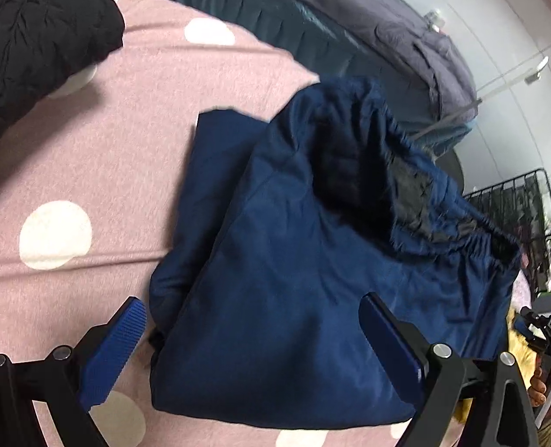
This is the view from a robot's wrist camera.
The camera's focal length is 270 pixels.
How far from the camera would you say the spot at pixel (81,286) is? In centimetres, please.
16.6cm, roughly.
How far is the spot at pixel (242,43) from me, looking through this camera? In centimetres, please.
About 28.4cm.
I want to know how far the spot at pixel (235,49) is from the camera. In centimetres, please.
27.7cm or so.
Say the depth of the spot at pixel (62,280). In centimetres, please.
Roughly 15.9cm from the viewpoint.
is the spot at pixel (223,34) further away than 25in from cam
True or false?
False.
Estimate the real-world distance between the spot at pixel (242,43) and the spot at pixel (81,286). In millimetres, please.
The distance is about 324mm.
